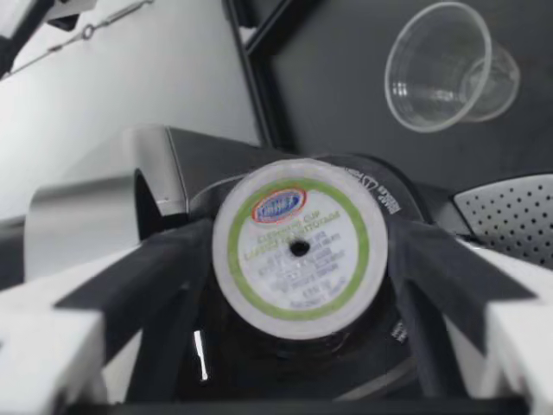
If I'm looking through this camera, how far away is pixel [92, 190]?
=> 16.6cm
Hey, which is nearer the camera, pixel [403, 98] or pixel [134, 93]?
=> pixel [403, 98]
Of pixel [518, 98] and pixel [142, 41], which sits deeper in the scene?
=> pixel [142, 41]
